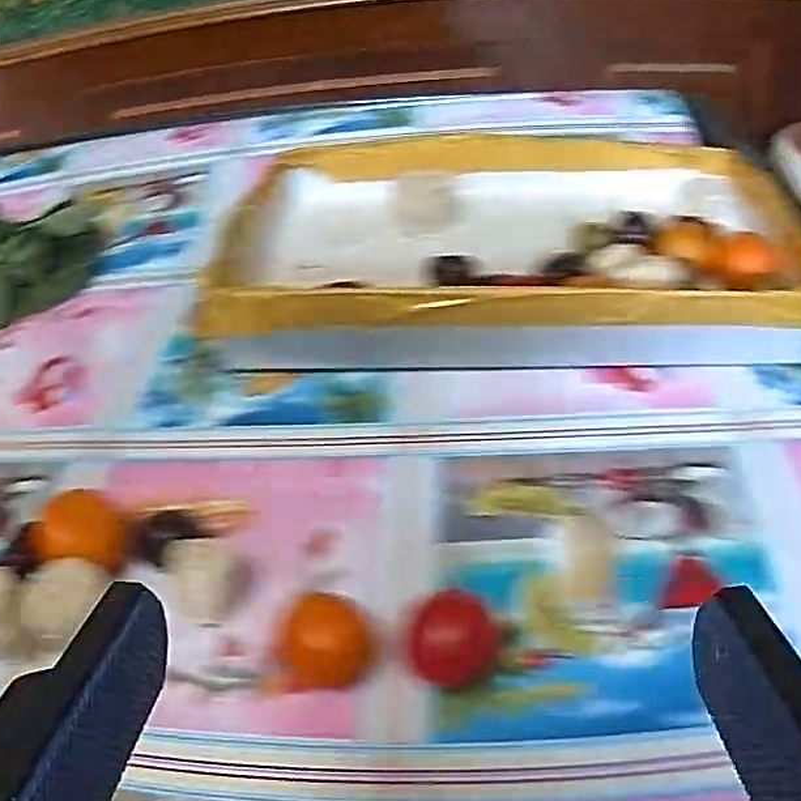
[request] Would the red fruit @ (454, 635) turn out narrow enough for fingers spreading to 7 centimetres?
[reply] Yes.
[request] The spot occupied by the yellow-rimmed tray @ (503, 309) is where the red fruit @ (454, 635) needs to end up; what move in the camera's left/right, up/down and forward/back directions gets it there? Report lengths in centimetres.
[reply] Right by 2.4 centimetres, then up by 10.7 centimetres, then forward by 10.6 centimetres.
